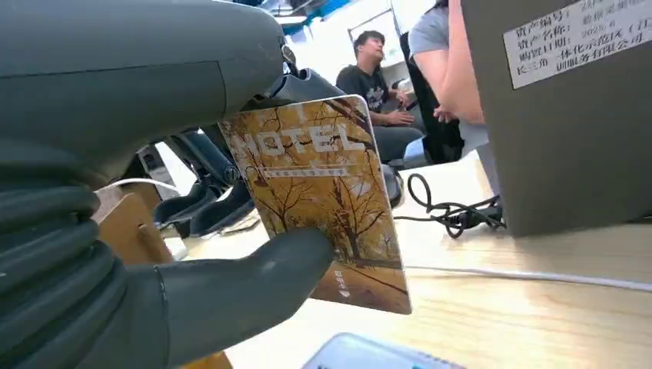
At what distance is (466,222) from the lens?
0.812 ft

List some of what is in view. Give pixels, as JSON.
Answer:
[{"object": "card", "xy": [323, 200]}]
